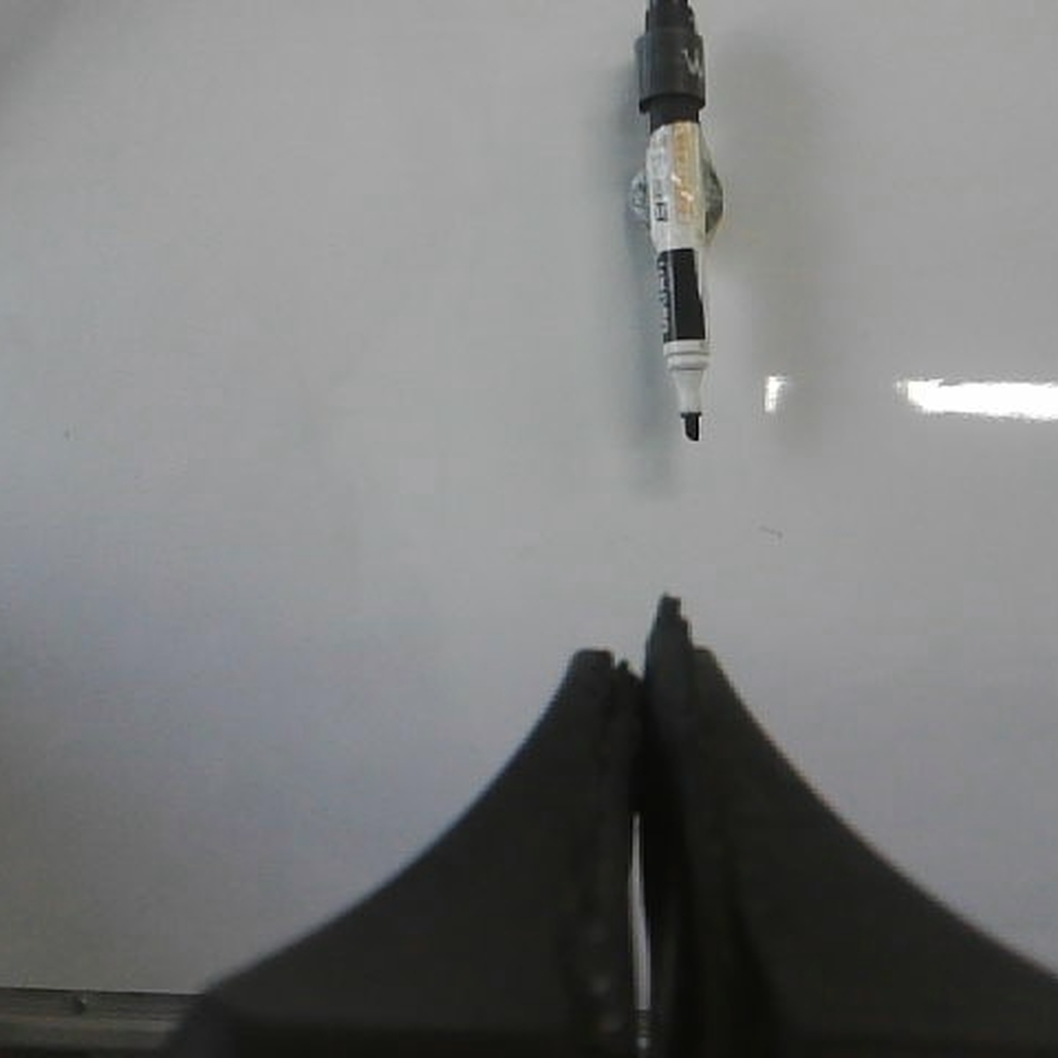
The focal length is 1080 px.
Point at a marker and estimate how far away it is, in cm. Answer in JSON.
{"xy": [668, 49], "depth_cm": 33.0}
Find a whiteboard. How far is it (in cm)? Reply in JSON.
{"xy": [316, 452], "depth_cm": 35.8}
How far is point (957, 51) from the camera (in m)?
0.351
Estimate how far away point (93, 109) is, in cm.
36.2
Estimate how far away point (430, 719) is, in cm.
35.5
